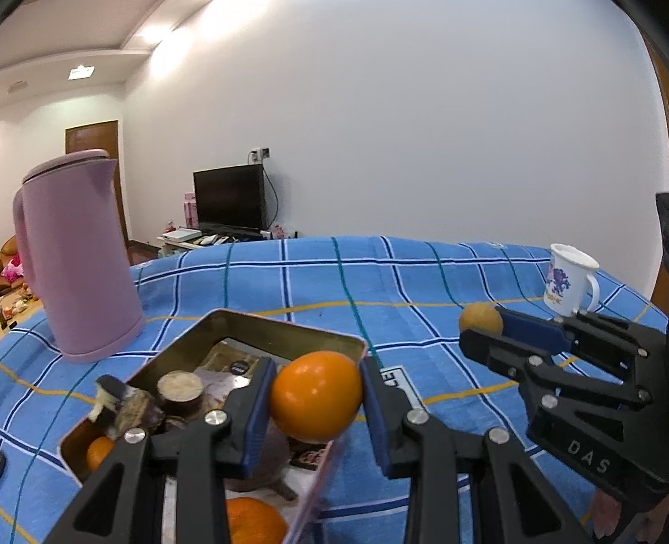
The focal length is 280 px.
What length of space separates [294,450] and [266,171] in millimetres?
1866

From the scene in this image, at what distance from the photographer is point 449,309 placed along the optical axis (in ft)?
1.150

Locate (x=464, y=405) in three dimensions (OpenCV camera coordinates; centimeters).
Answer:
(11.1, 10.9, 19.6)

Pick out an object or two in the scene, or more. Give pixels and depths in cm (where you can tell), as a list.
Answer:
- tall pink kettle (76,257)
- blue checked cloth (371,279): 38.0 cm
- open pink tin box (280,332): 23.3 cm

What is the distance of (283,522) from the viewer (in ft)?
0.294

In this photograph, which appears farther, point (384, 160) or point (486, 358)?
point (384, 160)

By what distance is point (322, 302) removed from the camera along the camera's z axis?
33.7cm

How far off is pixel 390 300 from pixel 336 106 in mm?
1439

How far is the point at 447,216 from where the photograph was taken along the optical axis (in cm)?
130.4

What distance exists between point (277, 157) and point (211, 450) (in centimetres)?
185.3

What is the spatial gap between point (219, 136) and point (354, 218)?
4.347ft

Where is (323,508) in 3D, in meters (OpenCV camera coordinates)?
(-0.004, 0.139, 0.120)

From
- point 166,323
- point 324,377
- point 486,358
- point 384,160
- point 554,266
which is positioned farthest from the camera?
point 384,160

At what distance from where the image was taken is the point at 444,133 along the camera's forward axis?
3.845 feet

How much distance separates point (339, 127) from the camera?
4.702ft

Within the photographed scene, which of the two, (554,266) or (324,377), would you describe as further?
(554,266)

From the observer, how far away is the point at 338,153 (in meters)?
1.489

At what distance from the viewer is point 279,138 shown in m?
1.644
